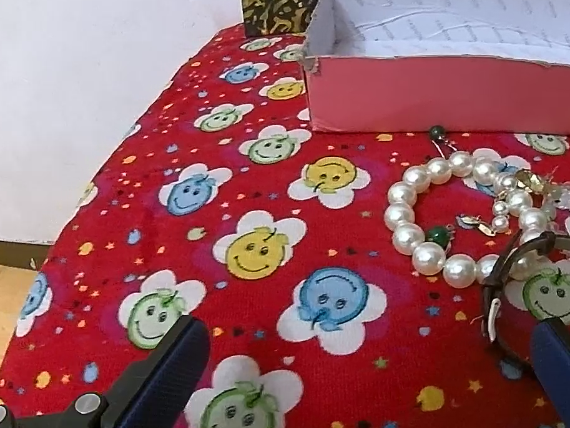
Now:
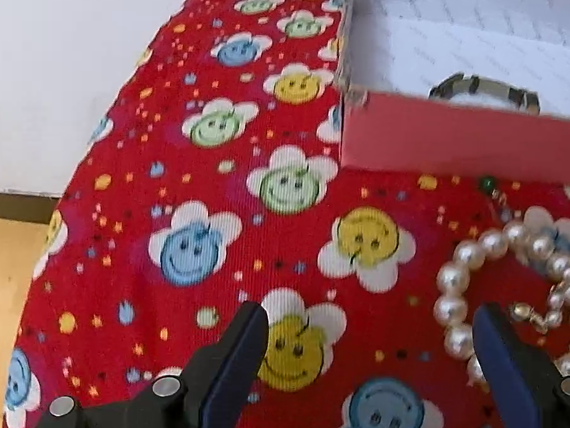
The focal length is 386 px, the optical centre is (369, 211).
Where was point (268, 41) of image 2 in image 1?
[265, 66]
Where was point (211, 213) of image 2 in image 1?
[210, 169]
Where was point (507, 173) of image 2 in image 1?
[457, 125]
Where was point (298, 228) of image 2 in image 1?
[274, 172]
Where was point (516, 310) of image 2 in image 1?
[464, 219]
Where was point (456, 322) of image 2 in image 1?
[403, 223]
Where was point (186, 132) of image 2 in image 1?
[197, 124]
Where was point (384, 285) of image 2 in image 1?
[341, 204]
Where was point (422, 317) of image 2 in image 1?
[373, 224]
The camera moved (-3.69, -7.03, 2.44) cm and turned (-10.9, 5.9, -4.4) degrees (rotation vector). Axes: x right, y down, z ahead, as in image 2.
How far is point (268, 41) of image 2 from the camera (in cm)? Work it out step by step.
Same point in image 1: (265, 66)
Lens distortion: too large to triangulate
Depth by eye ~ 24.5 cm
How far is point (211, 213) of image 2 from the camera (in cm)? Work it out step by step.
Same point in image 1: (210, 169)
Lens distortion: too large to triangulate
Depth by eye ~ 16.2 cm
